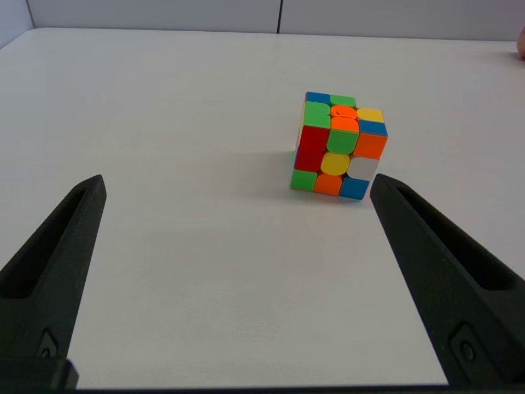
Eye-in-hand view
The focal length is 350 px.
More than 0.04 m wide: is that true of the cube at (343, 135)? Return JSON.
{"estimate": true}
Could you estimate how far the cube at (343, 135) is from the camera in metres? Return JSON.
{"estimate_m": 0.232}
